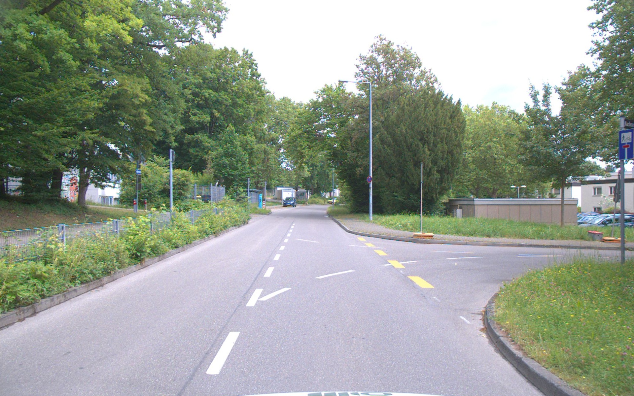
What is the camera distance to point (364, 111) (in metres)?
40.7

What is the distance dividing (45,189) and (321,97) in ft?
80.5

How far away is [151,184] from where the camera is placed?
42.1 m

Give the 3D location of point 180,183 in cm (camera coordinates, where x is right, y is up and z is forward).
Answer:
(-1147, 90, 4323)

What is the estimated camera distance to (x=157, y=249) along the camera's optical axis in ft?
42.2

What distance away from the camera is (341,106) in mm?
45741

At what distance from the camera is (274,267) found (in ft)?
39.3

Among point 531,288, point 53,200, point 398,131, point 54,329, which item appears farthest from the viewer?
point 398,131

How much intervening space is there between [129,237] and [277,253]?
4.88 metres

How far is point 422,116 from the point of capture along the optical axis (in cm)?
3409

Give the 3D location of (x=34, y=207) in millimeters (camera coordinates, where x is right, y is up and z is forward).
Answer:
(-12865, -558, 23854)

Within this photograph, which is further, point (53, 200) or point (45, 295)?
point (53, 200)

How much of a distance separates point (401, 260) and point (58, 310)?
8921mm

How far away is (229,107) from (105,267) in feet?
202

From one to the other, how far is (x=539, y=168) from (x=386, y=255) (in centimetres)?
1353

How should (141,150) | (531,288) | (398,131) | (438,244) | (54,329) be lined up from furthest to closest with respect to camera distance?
1. (398,131)
2. (141,150)
3. (438,244)
4. (531,288)
5. (54,329)

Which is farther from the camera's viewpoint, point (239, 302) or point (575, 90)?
point (575, 90)

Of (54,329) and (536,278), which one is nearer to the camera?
(54,329)

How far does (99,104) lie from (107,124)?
16.2ft

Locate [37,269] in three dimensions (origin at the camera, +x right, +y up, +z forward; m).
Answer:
(-4.07, -1.02, 7.63)

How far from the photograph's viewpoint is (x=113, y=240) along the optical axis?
1047 centimetres

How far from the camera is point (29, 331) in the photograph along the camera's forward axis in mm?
6214

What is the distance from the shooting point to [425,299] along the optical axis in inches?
336
